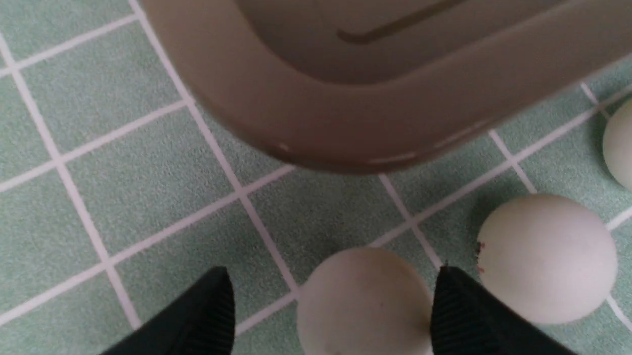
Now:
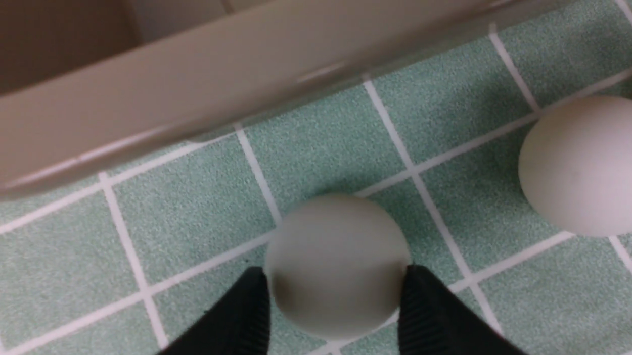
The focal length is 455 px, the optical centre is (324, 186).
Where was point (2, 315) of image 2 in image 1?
hidden
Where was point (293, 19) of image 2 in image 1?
[582, 19]
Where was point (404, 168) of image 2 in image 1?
[504, 159]
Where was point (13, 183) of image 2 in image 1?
[408, 156]
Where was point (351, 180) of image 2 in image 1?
[462, 173]
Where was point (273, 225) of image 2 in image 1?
[403, 218]
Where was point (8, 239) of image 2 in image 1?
[150, 253]
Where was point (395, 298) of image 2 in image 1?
on the gripper
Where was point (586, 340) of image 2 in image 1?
out of view
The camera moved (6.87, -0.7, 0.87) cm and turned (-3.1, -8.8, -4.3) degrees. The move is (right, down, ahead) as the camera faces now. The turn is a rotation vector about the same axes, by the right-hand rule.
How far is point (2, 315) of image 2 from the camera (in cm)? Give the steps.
In image 1: hidden, so can't triangulate
Estimated depth ≈ 14.4 cm
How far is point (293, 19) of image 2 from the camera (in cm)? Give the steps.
In image 1: (582, 19)
Lens distortion: small
With the camera's turn undone = (582, 19) rotated by (3.1, 8.8, 4.3) degrees = (707, -5)
Shift in x = 707 - 293 = 414 px
Pixels from centre = 707 - 324 = 383 px
Depth = (focal length · move right - pixels from centre · move ahead) / shift = (455 · 6.87 - 383 · 0.87) / 414 = (3125.85 - 333.21) / 414 = 2792.64 / 414 = 6.7 cm
